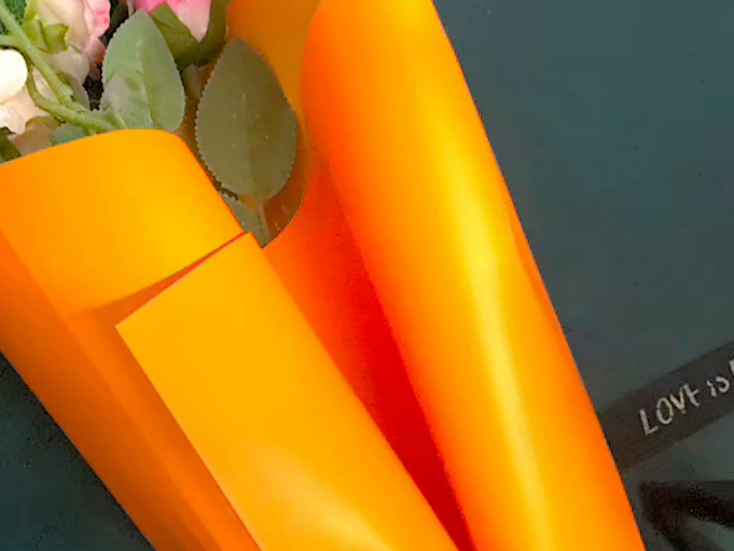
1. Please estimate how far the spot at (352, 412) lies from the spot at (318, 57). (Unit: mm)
About 93 mm.
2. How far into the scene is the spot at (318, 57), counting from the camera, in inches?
Roughly 8.3 in from the viewpoint.
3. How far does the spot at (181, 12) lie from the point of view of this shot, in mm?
Roughly 304 mm from the viewpoint.
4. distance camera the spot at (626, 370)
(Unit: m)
Around 0.355 m.
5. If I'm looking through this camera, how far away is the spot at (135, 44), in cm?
Its depth is about 28.9 cm.
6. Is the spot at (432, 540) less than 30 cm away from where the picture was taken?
Yes
